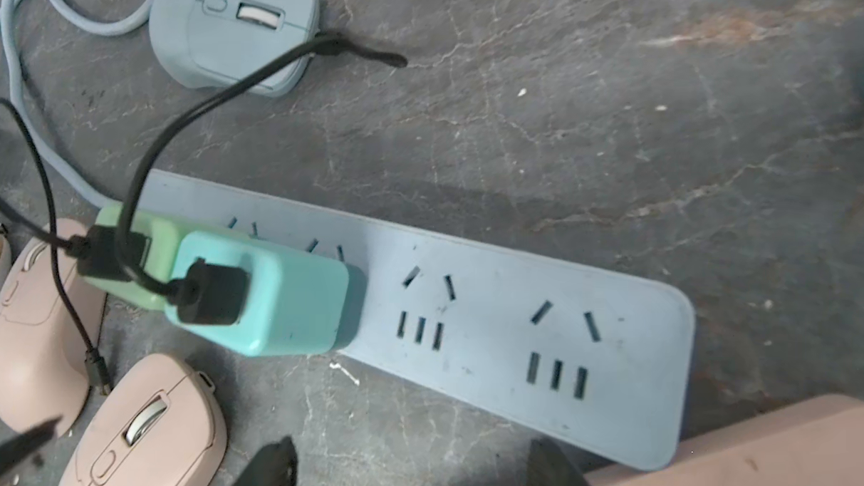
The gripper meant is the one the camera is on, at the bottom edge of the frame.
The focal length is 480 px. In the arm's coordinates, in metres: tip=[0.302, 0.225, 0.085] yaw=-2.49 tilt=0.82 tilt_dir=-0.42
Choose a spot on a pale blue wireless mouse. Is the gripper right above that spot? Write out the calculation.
Pale blue wireless mouse: pixel (235, 8)
Spot straight below the gripper: (488, 420)
Offset right in the image ≈ -0.108 m
Offset up in the image ≈ 0.149 m
Image right, in the arm's axes = (cos(yaw), sin(yaw)) = (cos(-2.49), sin(-2.49)) = (-0.795, -0.606)
Image up, in the arm's axes = (-sin(yaw), cos(yaw)) = (0.606, -0.795)
Move = offset right · image right + offset up · image up = -0.108 · (-0.795, -0.606) + 0.149 · (0.606, -0.795) = (0.176, -0.053) m
Goal = tip + move = (0.302, 0.225) + (0.176, -0.053) = (0.478, 0.172) m
Distance to move = √(0.176² + (-0.053)²) = 0.184 m
Lined up (within 0.02 m)? 0.184 ≥ 0.02, so no
